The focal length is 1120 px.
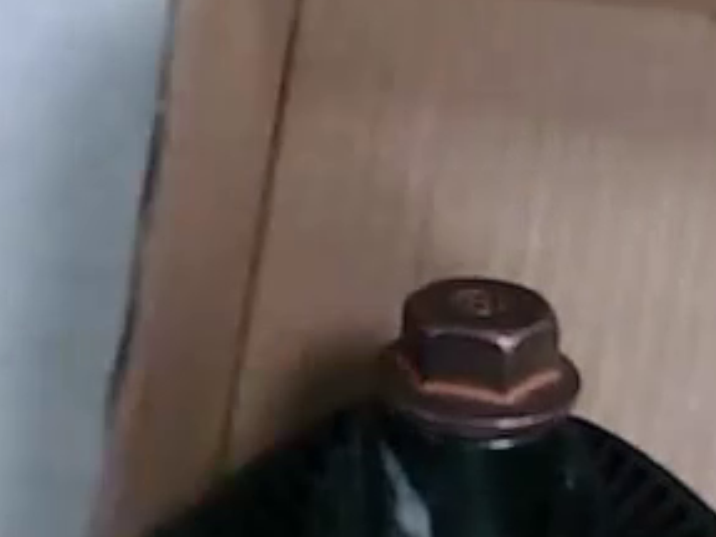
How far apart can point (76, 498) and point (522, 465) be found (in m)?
0.059

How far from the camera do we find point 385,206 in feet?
0.460

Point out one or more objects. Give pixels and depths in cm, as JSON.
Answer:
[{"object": "sleeved bolt", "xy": [480, 363], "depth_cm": 11.5}]

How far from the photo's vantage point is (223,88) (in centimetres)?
11.9

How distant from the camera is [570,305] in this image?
5.49 inches

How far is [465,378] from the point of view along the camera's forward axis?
11.6cm

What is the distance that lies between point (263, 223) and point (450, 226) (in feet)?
0.076

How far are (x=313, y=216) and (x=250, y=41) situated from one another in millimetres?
25

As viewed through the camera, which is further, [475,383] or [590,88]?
[590,88]

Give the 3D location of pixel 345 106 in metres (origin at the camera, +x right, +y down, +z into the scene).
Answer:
(-0.002, -0.020, 0.140)

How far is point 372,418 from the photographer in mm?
123

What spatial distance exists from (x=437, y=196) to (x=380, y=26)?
0.072 feet

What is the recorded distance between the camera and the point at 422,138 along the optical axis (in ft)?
0.457

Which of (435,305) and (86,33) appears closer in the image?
(435,305)

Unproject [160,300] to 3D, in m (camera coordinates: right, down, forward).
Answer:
(-0.019, 0.003, 0.112)

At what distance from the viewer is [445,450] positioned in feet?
0.380

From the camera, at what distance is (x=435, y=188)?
0.458ft
